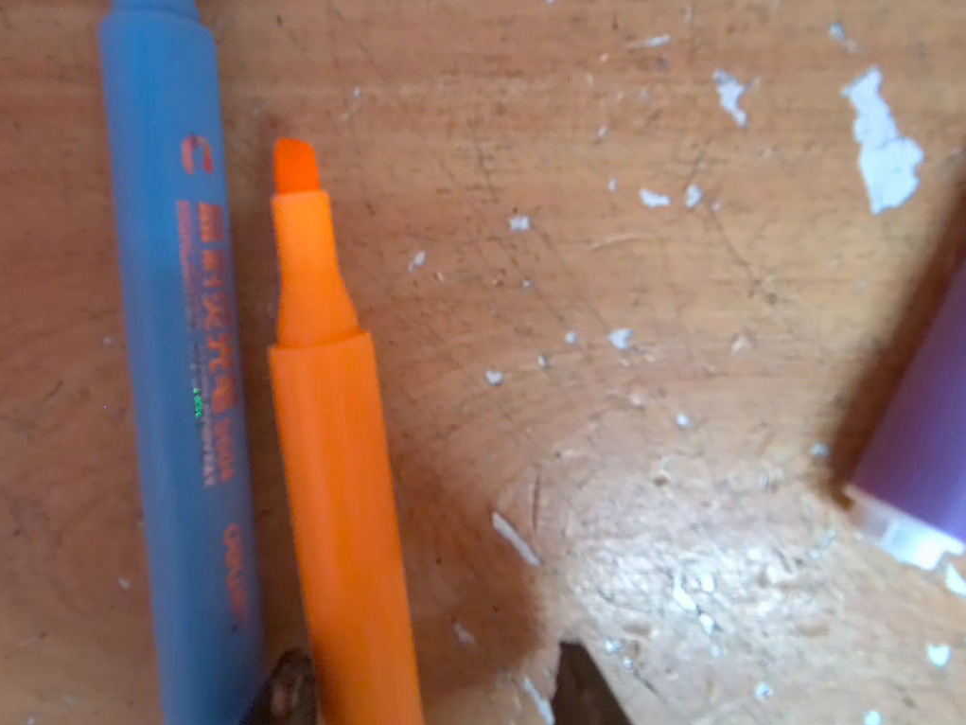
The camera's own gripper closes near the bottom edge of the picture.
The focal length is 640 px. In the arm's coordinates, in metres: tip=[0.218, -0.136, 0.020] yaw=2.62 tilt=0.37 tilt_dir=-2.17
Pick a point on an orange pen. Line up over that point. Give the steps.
Orange pen: pixel (342, 481)
Spot straight below the gripper: (416, 688)
Offset right in the image ≈ -0.010 m
Offset up in the image ≈ 0.031 m
Image right, in the arm's axes = (cos(yaw), sin(yaw)) = (cos(2.62), sin(2.62)) = (-0.867, 0.498)
Image up, in the arm's axes = (-sin(yaw), cos(yaw)) = (-0.498, -0.867)
Move = offset right × image right + offset up × image up = -0.010 × (-0.867, 0.498) + 0.031 × (-0.498, -0.867) = (-0.007, -0.032) m
Target = tip + move = (0.218, -0.136) + (-0.007, -0.032) = (0.211, -0.168) m
Distance to move = √((-0.007)² + (-0.032)²) = 0.033 m
Lined up before moving (within 0.02 m)? 0.033 ≥ 0.02, so no
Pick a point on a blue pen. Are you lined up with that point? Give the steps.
Blue pen: pixel (175, 323)
Spot straight below the gripper: (416, 688)
Offset right in the image ≈ -0.033 m
Offset up in the image ≈ 0.051 m
Image right, in the arm's axes = (cos(yaw), sin(yaw)) = (cos(2.62), sin(2.62)) = (-0.867, 0.498)
Image up, in the arm's axes = (-sin(yaw), cos(yaw)) = (-0.498, -0.867)
Move = offset right × image right + offset up × image up = -0.033 × (-0.867, 0.498) + 0.051 × (-0.498, -0.867) = (0.003, -0.061) m
Target = tip + move = (0.218, -0.136) + (0.003, -0.061) = (0.221, -0.197) m
Distance to move = √(0.003² + (-0.061)²) = 0.061 m
Lined up (within 0.02 m)? 0.061 ≥ 0.02, so no
